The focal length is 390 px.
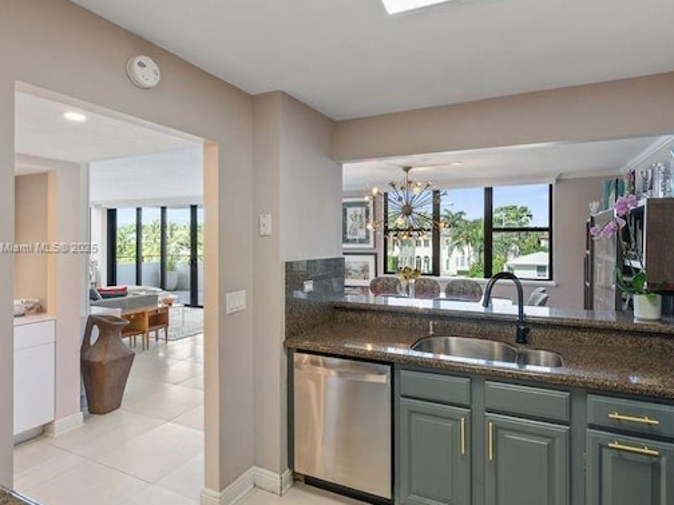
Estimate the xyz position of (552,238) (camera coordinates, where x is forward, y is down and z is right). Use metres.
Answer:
(5.60, -0.21, 3.17)

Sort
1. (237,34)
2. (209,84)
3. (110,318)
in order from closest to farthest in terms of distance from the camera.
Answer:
(237,34) → (209,84) → (110,318)

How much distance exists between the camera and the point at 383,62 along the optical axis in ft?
6.43

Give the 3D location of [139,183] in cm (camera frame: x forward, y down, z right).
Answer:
(633, -110, -313)

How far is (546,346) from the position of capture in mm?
2257

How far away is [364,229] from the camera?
7184mm

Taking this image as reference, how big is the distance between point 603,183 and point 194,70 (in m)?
4.89

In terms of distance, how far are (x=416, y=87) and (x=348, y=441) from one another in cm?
209

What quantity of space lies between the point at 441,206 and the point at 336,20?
512cm

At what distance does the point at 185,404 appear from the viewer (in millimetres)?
3737

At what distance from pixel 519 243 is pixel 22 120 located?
5.90 m

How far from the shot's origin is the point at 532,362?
88.9 inches

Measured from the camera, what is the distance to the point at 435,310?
2559 mm

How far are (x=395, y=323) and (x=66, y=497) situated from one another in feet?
7.34

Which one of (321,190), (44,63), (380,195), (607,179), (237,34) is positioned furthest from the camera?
(380,195)

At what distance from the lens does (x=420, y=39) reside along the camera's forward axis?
5.69 feet

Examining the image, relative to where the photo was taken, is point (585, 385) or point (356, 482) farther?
point (356, 482)

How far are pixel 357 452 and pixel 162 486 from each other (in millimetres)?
1257

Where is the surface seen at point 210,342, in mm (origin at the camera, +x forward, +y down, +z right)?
(2245, 510, -710)

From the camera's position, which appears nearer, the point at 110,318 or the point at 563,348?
the point at 563,348

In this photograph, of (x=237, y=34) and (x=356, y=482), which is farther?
(x=356, y=482)

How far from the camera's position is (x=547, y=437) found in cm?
177

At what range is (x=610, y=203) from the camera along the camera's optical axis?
13.5 ft
